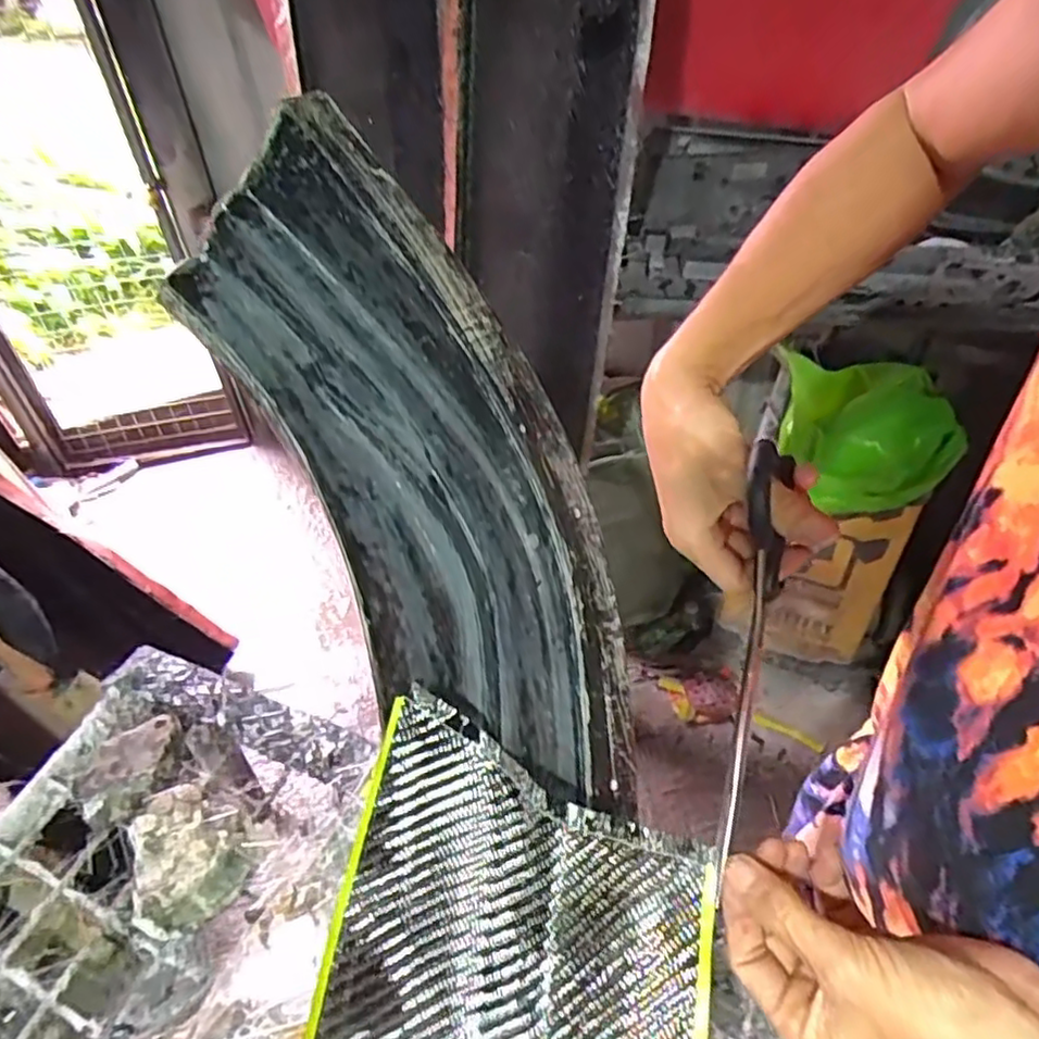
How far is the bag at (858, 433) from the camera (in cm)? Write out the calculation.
Edges: (778, 437), (967, 437)
Physical size ≈ 31.2 cm
Size in the image = 967 - 778 = 189 px
Focal length ≈ 700 px
Depth = focal length × physical size / size in the image = 700 × 31.2 / 189 = 115.6 cm
